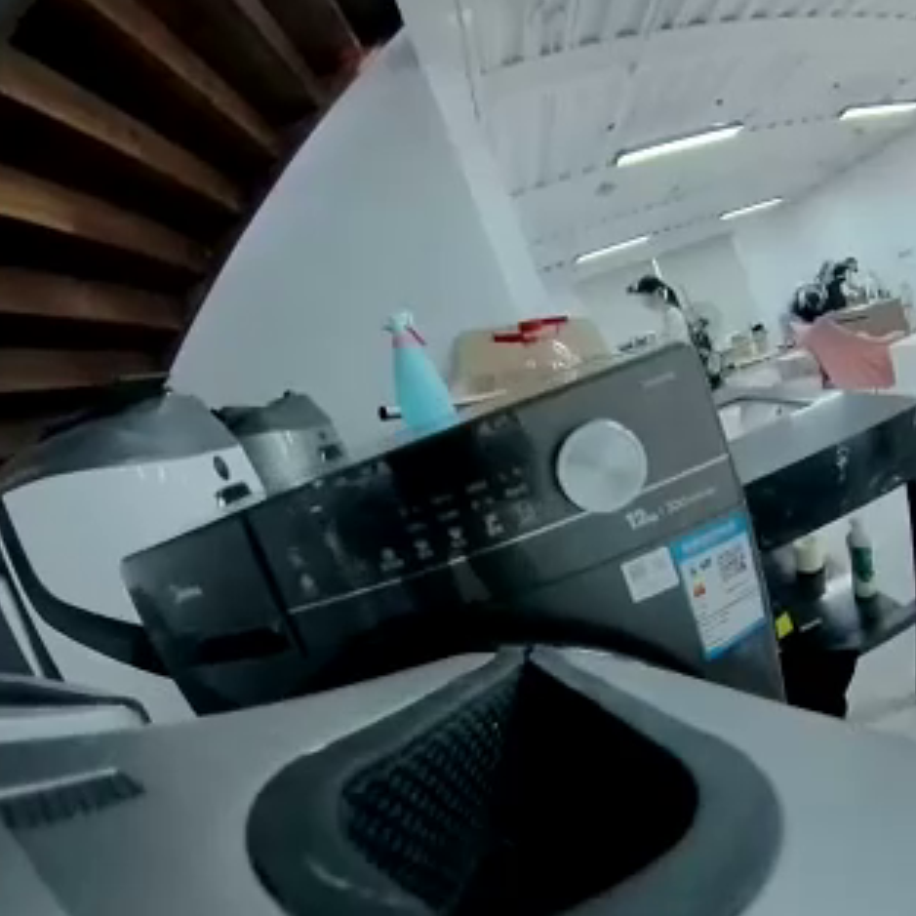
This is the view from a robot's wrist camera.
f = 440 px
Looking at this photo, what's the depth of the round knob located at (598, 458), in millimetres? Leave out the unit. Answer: 305
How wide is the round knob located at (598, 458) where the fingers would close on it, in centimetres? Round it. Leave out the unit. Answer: 6
